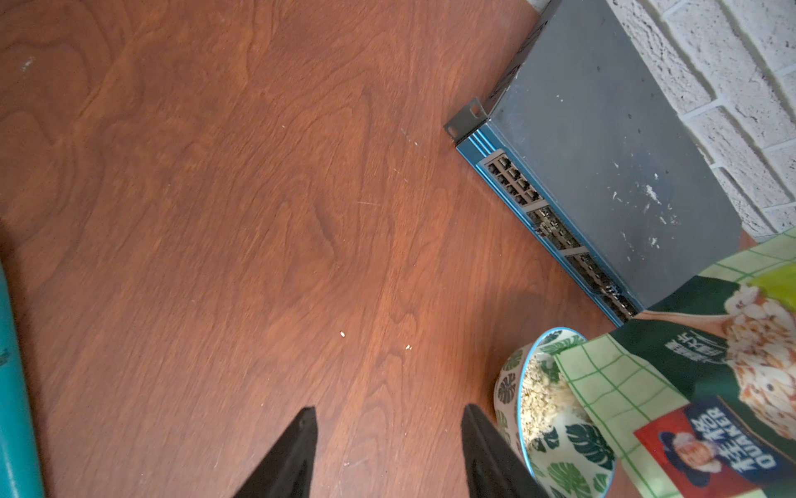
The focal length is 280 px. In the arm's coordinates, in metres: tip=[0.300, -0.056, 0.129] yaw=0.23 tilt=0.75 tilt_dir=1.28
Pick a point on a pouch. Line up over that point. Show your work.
Pouch: at (689, 357)
Going straight down, the gripper lands at: (324, 359)
Offset right in the image: about 0.209 m
Offset up in the image: about 0.003 m
Image right, in the arm's axes = (cos(yaw), sin(yaw)) = (cos(0.23), sin(0.23)) = (0.974, 0.228)
Image up, in the arm's axes = (-sin(yaw), cos(yaw)) = (-0.228, 0.974)
Move = offset right * image right + offset up * image up = 0.209 * (0.974, 0.228) + 0.003 * (-0.228, 0.974) = (0.203, 0.051) m
New position = tip + move = (0.300, -0.056) + (0.203, 0.051) = (0.503, -0.005) m
Distance to move = sqrt(0.203^2 + 0.051^2) = 0.209 m
Already lined up (within 0.02 m)? 0.209 >= 0.02, so no
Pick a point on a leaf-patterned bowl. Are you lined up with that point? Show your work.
Leaf-patterned bowl: at (508, 378)
Going straight down, the gripper lands at: (324, 359)
Offset right in the image: about 0.138 m
Offset up in the image: about -0.019 m
Image right, in the arm's axes = (cos(yaw), sin(yaw)) = (cos(0.23), sin(0.23)) = (0.974, 0.228)
Image up, in the arm's axes = (-sin(yaw), cos(yaw)) = (-0.228, 0.974)
Move = offset right * image right + offset up * image up = 0.138 * (0.974, 0.228) + (-0.019) * (-0.228, 0.974) = (0.139, 0.013) m
New position = tip + move = (0.300, -0.056) + (0.139, 0.013) = (0.439, -0.043) m
Distance to move = sqrt(0.139^2 + 0.013^2) = 0.140 m
Lined up (within 0.02 m)? 0.140 >= 0.02, so no
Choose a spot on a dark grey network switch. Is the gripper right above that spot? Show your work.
Dark grey network switch: at (604, 173)
Going straight down, the gripper lands at: (324, 359)
Offset right in the image: about 0.280 m
Offset up in the image: about 0.165 m
Image right, in the arm's axes = (cos(yaw), sin(yaw)) = (cos(0.23), sin(0.23)) = (0.974, 0.228)
Image up, in the arm's axes = (-sin(yaw), cos(yaw)) = (-0.228, 0.974)
Move = offset right * image right + offset up * image up = 0.280 * (0.974, 0.228) + 0.165 * (-0.228, 0.974) = (0.235, 0.225) m
New position = tip + move = (0.300, -0.056) + (0.235, 0.225) = (0.535, 0.169) m
Distance to move = sqrt(0.235^2 + 0.225^2) = 0.325 m
Lined up (within 0.02 m)? 0.325 >= 0.02, so no
